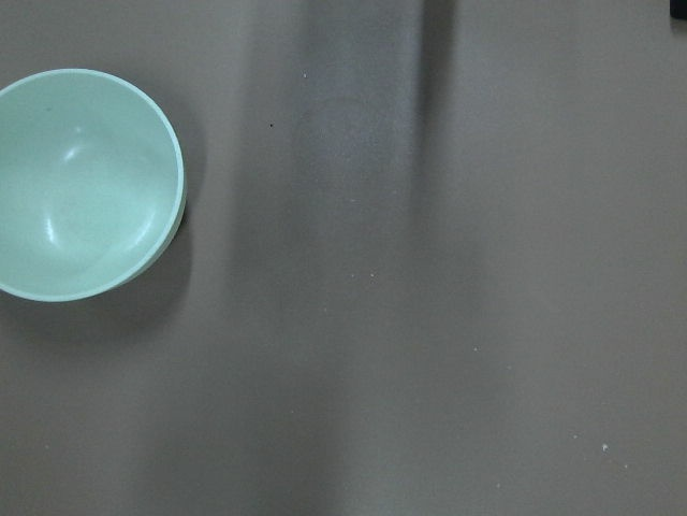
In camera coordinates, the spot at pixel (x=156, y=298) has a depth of 32.5 centimetres.
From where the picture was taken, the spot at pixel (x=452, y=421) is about 31.6 centimetres away.
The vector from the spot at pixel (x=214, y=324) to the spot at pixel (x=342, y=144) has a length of 14.9 centimetres.
